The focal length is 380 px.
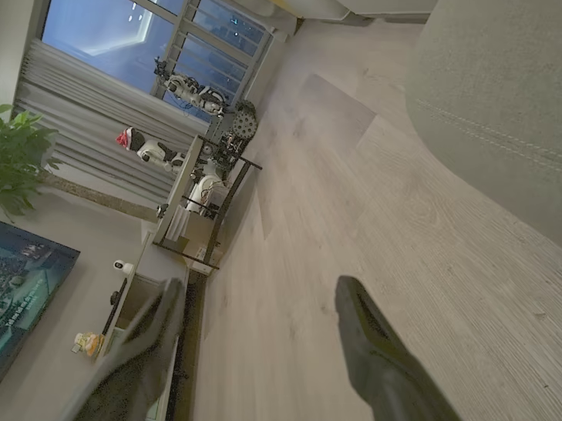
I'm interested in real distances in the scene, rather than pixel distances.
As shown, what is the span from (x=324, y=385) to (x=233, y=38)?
137.18 inches

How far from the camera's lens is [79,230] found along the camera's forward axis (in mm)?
2879

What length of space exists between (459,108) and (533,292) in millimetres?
394

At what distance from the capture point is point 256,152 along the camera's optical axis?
2.932 metres

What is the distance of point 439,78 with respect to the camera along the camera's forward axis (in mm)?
362

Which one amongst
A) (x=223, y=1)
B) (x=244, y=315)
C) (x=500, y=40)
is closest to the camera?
(x=500, y=40)

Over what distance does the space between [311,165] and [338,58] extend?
0.618 m

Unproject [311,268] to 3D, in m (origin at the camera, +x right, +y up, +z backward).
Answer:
(0.101, -0.198, -1.282)

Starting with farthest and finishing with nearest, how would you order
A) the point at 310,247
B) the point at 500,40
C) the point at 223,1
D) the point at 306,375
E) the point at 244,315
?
the point at 223,1
the point at 244,315
the point at 310,247
the point at 306,375
the point at 500,40

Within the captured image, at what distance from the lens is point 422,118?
0.388 m

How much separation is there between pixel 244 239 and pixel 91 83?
97.02 inches

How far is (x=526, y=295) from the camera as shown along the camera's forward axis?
1.920ft

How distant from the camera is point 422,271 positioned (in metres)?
0.801

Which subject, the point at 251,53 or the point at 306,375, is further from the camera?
the point at 251,53

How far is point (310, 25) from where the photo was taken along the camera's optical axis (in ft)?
9.554

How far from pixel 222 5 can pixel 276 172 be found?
7.286ft

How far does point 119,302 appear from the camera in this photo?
2.231m

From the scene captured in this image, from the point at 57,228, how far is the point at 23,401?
144.8 cm

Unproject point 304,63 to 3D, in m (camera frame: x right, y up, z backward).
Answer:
(0.148, 0.962, -2.603)

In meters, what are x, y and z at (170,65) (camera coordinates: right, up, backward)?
(-1.062, 1.391, -3.712)

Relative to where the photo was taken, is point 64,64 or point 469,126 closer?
point 469,126

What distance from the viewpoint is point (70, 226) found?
288.2 cm

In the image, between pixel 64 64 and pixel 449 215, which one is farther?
pixel 64 64
